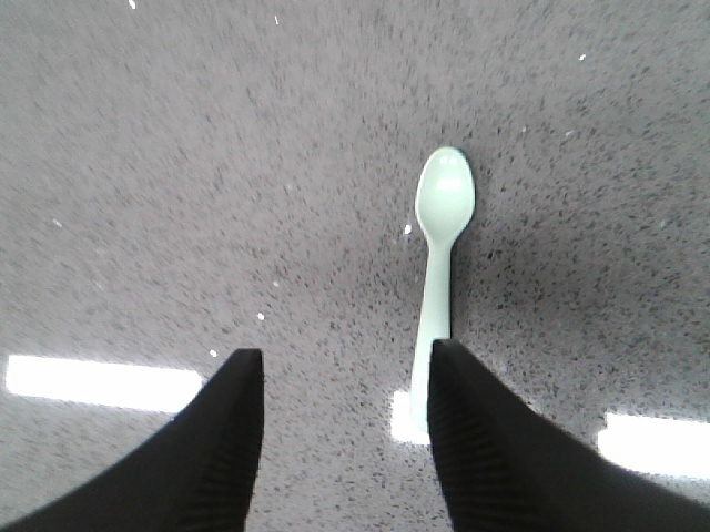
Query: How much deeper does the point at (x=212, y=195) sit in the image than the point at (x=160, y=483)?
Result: 12.3 in.
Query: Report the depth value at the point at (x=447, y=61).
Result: 13.2 in.
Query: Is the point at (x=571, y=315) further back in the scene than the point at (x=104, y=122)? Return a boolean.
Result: False
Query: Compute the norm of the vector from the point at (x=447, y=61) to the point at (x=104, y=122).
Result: 10.3 in.
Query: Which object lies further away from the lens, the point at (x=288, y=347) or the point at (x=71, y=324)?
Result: The point at (x=71, y=324).
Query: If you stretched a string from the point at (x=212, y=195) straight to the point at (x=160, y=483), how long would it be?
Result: 12.8 in.
